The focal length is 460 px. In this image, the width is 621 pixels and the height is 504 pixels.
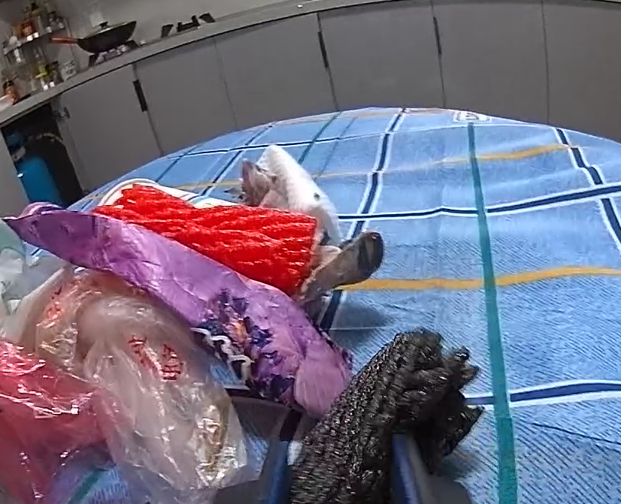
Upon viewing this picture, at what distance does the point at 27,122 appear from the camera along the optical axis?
193.4 centimetres

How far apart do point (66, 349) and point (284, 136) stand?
1.280 feet

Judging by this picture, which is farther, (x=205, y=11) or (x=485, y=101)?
(x=205, y=11)

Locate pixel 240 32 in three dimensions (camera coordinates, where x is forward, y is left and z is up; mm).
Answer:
(1748, 291, 911)

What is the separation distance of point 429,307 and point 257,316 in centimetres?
9.3

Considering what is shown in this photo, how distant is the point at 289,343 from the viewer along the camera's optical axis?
153 mm

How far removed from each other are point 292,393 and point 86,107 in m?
2.263

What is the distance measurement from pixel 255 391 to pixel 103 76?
2.176m

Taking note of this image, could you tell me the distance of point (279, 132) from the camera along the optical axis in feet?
1.718

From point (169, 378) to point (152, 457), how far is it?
0.096 feet

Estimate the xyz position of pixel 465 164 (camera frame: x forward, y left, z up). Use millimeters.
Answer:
(351, -121, 72)

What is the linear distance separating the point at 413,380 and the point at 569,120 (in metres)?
2.007

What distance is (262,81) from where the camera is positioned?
6.072ft

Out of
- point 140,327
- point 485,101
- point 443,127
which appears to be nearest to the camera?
point 140,327

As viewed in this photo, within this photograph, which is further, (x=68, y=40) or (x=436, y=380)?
(x=68, y=40)

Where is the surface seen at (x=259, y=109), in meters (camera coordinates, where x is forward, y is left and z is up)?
(1.918, 0.217, 0.615)

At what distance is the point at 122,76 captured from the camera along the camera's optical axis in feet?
6.211

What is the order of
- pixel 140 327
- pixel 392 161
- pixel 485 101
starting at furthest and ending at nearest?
pixel 485 101 > pixel 392 161 > pixel 140 327

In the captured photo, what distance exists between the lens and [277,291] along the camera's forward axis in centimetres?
16.8

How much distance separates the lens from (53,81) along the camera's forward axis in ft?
7.773

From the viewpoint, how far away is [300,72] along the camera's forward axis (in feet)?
5.943

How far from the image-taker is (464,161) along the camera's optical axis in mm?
356

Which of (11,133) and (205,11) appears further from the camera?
(205,11)
